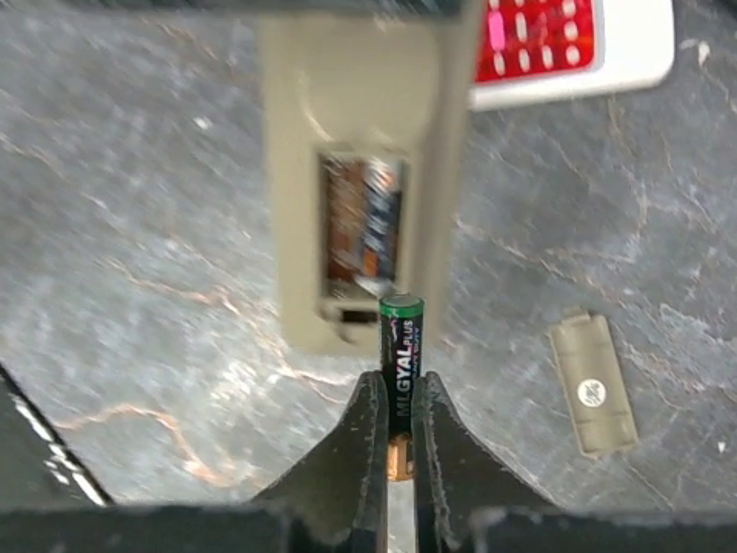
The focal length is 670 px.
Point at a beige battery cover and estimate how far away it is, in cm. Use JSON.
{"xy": [579, 338], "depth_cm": 27.6}
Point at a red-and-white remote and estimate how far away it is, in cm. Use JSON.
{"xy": [579, 39], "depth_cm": 26.1}
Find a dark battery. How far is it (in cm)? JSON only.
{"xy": [383, 170], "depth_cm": 16.4}
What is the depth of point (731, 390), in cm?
26.7
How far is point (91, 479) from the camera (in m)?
0.325
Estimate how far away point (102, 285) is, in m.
0.323
